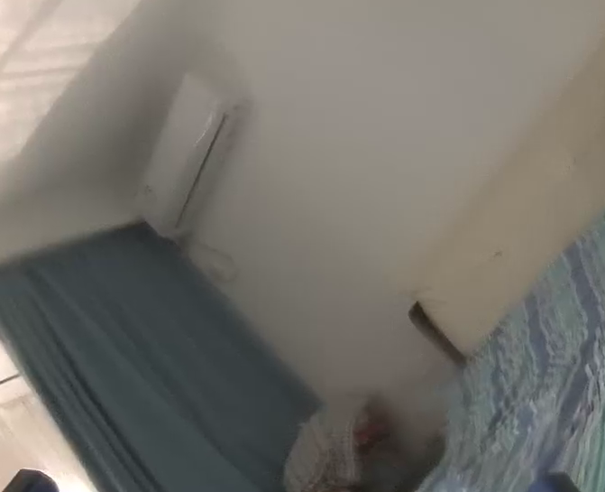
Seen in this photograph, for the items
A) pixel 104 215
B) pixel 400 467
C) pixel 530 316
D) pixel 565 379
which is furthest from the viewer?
pixel 104 215

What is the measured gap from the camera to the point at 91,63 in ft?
7.018

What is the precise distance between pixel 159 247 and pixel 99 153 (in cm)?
59.1

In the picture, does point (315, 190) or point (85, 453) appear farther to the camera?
point (315, 190)

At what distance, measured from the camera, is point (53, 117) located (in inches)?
85.84

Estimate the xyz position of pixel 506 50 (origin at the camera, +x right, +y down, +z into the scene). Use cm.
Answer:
(68.3, -67.6, 172.6)

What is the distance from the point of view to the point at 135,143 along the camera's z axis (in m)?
2.737

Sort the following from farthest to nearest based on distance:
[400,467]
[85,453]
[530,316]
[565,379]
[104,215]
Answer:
[104,215] > [400,467] > [85,453] > [530,316] > [565,379]

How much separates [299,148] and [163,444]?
1.302 meters

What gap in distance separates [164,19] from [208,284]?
4.365ft

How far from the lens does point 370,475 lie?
2.100m

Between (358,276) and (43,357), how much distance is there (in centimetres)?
131.7

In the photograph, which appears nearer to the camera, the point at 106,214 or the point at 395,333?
the point at 395,333

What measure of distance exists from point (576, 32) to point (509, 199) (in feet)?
2.016

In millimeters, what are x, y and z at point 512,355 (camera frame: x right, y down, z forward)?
(610, 303, 1515)

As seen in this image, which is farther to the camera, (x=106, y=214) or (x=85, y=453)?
(x=106, y=214)

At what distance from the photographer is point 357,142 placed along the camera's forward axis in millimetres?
2144

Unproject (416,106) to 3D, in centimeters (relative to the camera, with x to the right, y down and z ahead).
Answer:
(41.0, -51.0, 196.4)

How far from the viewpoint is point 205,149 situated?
2.510 m

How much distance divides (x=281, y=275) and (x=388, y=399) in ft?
2.380

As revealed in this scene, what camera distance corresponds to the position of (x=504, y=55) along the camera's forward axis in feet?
5.700

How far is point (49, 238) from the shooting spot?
93.23 inches

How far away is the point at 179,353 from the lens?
242.5 centimetres
